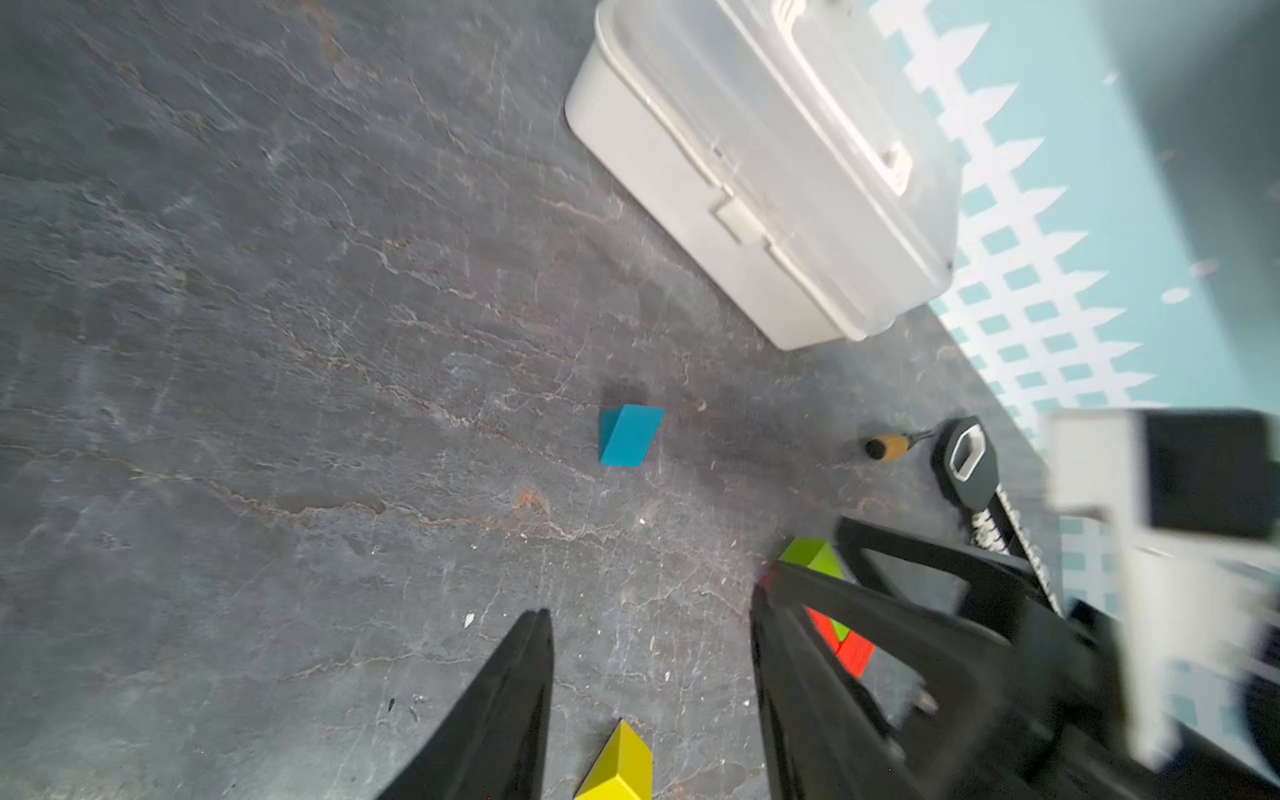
Q: how wide the blue block is?
A: 3.3 cm
Q: Checking: how far is the blue block from my camera right now?
A: 26.4 cm
